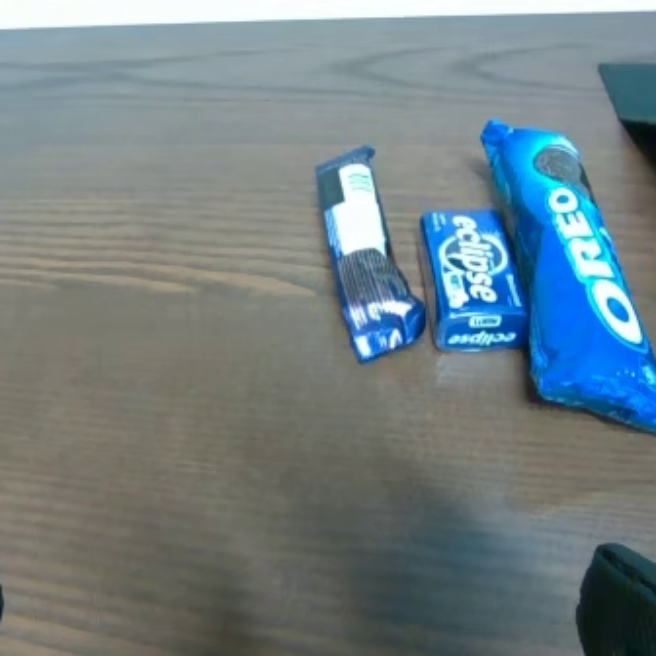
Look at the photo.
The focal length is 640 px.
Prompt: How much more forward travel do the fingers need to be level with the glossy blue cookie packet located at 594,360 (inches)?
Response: Approx. 5.4 in

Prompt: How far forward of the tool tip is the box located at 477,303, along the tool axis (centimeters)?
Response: Approx. 18.3 cm

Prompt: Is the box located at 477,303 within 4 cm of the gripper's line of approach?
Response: No

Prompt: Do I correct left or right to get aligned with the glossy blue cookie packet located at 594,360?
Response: Right

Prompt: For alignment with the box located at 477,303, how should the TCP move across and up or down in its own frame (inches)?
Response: 3.3 in right; 1.1 in down

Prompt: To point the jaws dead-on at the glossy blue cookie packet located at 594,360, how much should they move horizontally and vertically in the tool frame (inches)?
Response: 4.5 in right; 1.3 in down

